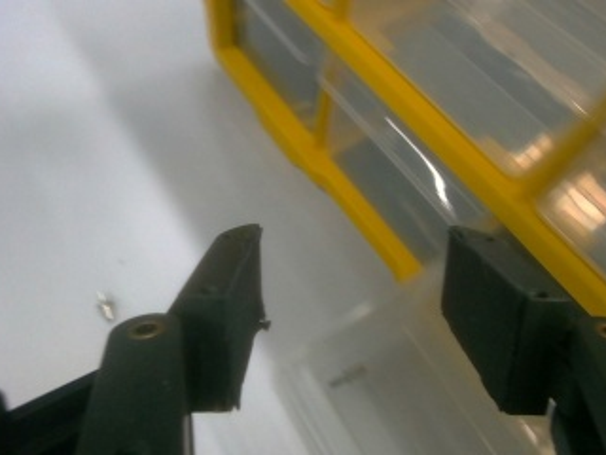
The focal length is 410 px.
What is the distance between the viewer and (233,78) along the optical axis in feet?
1.057

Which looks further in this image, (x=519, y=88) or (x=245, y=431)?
(x=245, y=431)

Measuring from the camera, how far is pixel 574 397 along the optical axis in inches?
2.48

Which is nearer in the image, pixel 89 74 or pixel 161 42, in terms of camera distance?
pixel 89 74

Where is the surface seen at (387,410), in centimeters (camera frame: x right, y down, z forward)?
(4.7, 10.2, 22.8)

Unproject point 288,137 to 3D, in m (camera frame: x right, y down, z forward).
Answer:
(-0.010, -0.063, 0.288)

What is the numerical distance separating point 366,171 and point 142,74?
208 millimetres

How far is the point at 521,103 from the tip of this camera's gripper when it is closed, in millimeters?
94

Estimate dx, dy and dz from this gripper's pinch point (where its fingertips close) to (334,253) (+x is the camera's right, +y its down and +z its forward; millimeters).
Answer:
(9, 11, 162)

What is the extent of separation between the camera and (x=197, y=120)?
31.9 cm

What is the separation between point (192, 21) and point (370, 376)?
1.094ft

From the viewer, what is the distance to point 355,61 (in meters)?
0.199

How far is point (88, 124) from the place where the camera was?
0.308 meters

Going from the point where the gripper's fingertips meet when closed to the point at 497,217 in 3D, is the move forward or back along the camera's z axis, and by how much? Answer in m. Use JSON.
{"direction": "forward", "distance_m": 0.053}

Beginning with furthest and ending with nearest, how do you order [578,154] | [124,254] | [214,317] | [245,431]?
[124,254] → [245,431] → [578,154] → [214,317]

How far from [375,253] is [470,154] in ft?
0.393

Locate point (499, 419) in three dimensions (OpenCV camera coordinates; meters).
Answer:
(0.112, 0.110, 0.230)

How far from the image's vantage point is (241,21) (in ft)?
1.005

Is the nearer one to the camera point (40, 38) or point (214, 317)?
point (214, 317)

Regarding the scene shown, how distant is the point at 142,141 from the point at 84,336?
5.62 inches

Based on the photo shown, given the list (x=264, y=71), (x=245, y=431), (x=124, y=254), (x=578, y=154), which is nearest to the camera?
(x=578, y=154)

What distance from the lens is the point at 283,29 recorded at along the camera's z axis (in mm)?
230

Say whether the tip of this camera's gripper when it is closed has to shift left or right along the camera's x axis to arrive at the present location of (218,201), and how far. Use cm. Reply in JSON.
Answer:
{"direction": "left", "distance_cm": 7.0}

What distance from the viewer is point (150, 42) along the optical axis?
1.164 ft

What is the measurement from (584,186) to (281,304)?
0.170m

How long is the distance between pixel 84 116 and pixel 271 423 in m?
0.255

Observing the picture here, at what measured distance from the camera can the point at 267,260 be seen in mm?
268
